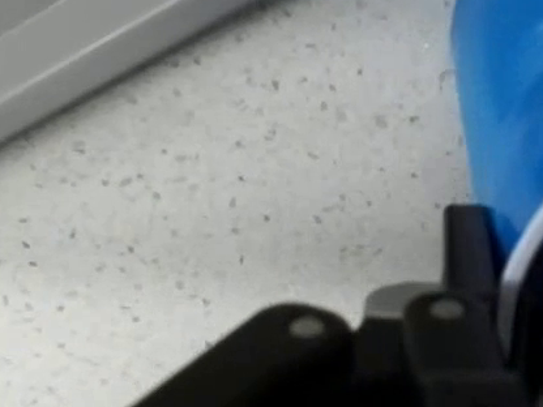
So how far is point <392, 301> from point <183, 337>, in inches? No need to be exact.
7 in.
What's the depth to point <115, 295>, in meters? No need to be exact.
0.30 m.
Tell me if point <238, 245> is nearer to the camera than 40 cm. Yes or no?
Yes.
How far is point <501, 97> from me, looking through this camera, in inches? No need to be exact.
7 in.
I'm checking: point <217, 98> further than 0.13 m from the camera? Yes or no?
Yes.
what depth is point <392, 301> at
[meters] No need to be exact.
0.14 m.
